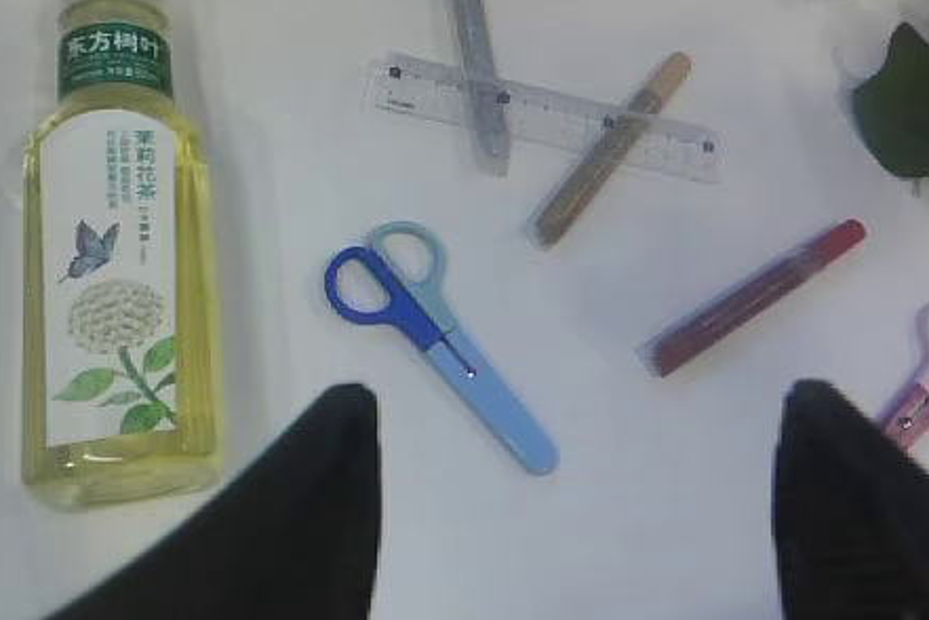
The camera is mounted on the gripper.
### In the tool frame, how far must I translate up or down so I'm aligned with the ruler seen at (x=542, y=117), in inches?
down by 2.8

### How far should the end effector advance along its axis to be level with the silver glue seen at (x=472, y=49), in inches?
14.8

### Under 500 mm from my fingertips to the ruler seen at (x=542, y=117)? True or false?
true

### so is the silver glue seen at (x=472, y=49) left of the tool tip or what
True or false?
true

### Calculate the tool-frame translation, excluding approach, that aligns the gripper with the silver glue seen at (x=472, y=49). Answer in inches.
left by 1.8; down by 1.8

